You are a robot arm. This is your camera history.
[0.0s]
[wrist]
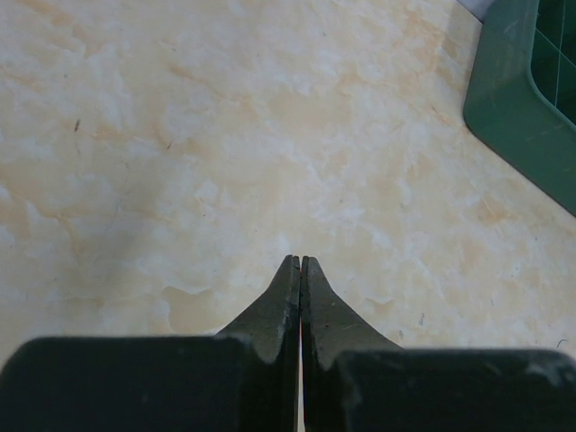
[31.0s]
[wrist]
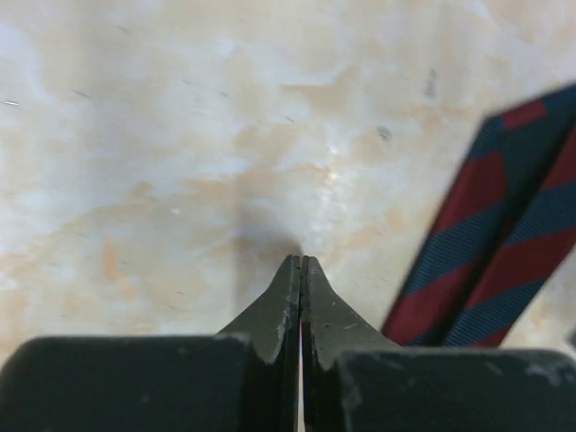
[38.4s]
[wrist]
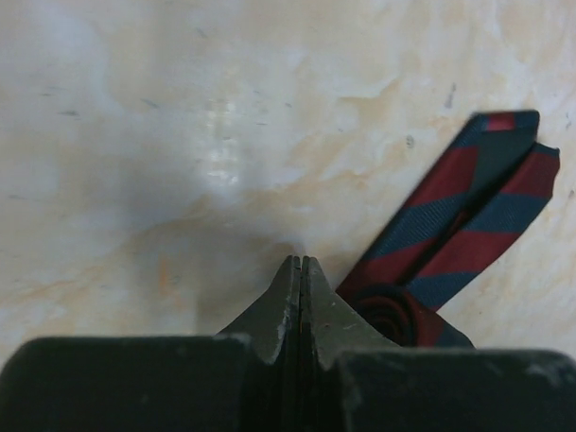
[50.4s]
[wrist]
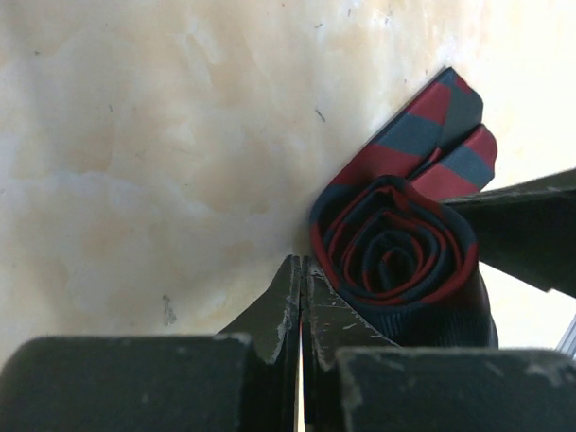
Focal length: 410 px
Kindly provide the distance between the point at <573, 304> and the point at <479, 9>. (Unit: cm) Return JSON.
{"result_cm": 50.4}

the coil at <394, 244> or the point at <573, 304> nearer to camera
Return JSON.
{"result": "coil at <394, 244>"}

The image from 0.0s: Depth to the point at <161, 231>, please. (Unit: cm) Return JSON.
{"result_cm": 26.1}

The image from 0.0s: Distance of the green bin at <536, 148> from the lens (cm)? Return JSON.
{"result_cm": 40.4}

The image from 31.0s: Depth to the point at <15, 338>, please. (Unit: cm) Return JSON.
{"result_cm": 13.3}

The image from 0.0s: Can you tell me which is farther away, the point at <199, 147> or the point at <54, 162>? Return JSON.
{"result": "point at <199, 147>"}

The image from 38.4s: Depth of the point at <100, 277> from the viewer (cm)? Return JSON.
{"result_cm": 11.7}

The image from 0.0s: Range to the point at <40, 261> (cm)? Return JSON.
{"result_cm": 22.8}

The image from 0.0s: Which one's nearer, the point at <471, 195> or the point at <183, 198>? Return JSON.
{"result": "point at <183, 198>"}

